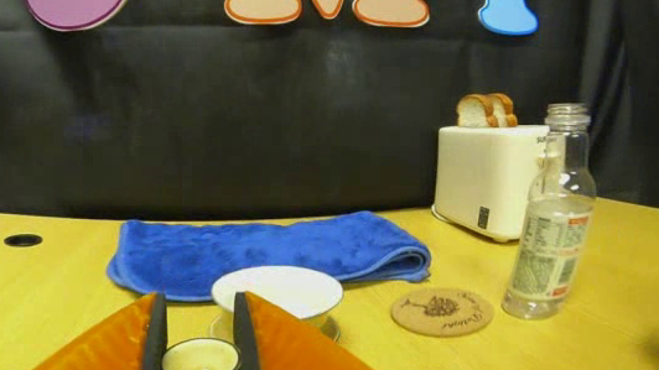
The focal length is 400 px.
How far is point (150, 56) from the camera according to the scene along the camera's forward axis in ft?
1.65

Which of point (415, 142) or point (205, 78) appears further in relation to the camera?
point (415, 142)

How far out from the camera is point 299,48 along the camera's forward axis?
1.854 ft

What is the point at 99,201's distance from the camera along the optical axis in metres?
0.55

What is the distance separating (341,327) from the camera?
12.31 inches

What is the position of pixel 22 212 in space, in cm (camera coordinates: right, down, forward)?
(-49.7, 7.3, 51.4)

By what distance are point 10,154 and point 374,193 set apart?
611 mm

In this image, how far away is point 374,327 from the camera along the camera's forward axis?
0.31 m

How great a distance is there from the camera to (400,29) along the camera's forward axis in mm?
608

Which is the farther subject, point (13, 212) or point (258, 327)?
point (13, 212)

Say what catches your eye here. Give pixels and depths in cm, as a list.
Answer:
- open teacup (201,364): 10.8 cm

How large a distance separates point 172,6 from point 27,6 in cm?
24.9

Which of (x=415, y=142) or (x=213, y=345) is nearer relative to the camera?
(x=213, y=345)

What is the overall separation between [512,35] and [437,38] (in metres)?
0.19

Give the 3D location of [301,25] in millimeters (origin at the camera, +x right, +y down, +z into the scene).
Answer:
(-31, -272, 557)

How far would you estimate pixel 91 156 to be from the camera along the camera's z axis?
0.52m

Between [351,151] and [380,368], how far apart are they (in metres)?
0.43

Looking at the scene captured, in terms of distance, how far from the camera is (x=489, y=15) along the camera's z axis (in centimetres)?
65.2
